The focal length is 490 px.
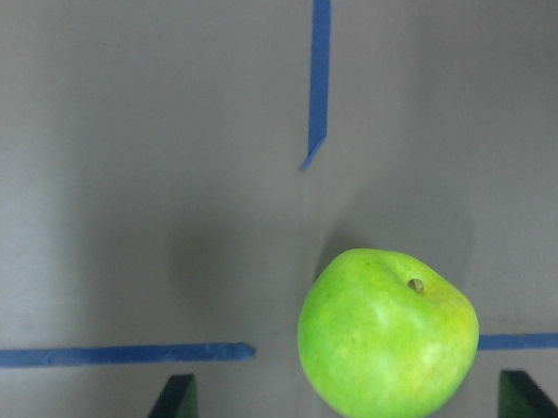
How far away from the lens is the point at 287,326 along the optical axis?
0.270 m

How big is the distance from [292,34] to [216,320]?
0.154 metres

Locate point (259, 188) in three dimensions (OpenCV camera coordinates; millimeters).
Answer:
(-10, -11, 258)

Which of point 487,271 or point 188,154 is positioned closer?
point 188,154

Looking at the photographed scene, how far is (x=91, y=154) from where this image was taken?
24.8cm

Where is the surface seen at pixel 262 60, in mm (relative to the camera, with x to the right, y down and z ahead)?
(-8, -75, 249)

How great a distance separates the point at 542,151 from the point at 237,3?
0.183 m

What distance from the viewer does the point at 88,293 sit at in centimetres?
25.8

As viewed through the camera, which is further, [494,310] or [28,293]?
[494,310]

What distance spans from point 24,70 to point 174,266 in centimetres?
11.8

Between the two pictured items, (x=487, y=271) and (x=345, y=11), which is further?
(x=487, y=271)

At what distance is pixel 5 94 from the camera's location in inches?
9.48

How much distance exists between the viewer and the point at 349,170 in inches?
10.26

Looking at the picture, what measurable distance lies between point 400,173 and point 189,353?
0.149 metres

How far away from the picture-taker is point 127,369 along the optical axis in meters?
0.266

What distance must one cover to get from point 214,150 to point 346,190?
71mm

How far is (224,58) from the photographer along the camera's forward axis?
0.247m

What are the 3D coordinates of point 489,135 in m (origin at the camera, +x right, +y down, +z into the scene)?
(0.115, -0.040, 0.265)

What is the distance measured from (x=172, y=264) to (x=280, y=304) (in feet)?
0.199

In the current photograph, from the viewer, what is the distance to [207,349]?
26.8cm

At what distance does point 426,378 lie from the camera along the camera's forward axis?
202mm
